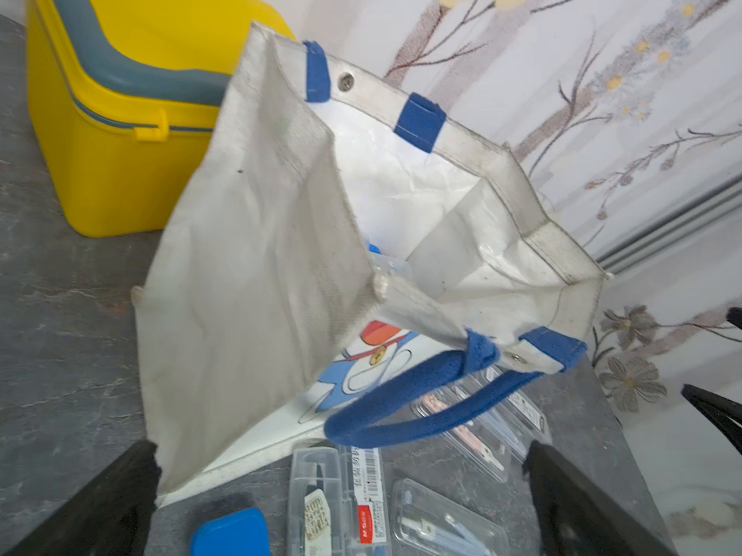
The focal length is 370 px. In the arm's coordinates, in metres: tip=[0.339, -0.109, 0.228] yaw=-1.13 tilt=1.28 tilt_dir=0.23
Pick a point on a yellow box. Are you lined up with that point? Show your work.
Yellow box: at (138, 31)
Where the gripper would land, going straight down: (145, 545)
Gap right in the image ≈ -0.118 m
Gap up in the image ≈ 0.225 m
Image right, in the arm's axes = (cos(yaw), sin(yaw)) = (cos(-1.13), sin(-1.13)) = (0.427, -0.904)
Image up, in the arm's axes = (-sin(yaw), cos(yaw)) = (0.904, 0.427)
Move = gap right * image right + gap up * image up = -0.118 * (0.427, -0.904) + 0.225 * (0.904, 0.427) = (0.153, 0.203) m
Goal = tip + move = (0.339, -0.109) + (0.153, 0.203) = (0.492, 0.094) m
Distance to move = sqrt(0.153^2 + 0.203^2) = 0.254 m
Lined up (within 0.02 m)? 0.254 >= 0.02, so no
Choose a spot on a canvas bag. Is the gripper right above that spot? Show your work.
Canvas bag: at (364, 150)
Where the gripper would land, going straight down: (145, 545)
Gap right in the image ≈ 0.062 m
Gap up in the image ≈ 0.256 m
Image right, in the arm's axes = (cos(yaw), sin(yaw)) = (cos(-1.13), sin(-1.13)) = (0.427, -0.904)
Image up, in the arm's axes = (-sin(yaw), cos(yaw)) = (0.904, 0.427)
Move = gap right * image right + gap up * image up = 0.062 * (0.427, -0.904) + 0.256 * (0.904, 0.427) = (0.258, 0.053) m
Goal = tip + move = (0.339, -0.109) + (0.258, 0.053) = (0.597, -0.056) m
Distance to move = sqrt(0.258^2 + 0.053^2) = 0.263 m
Lined up (within 0.02 m)? 0.263 >= 0.02, so no
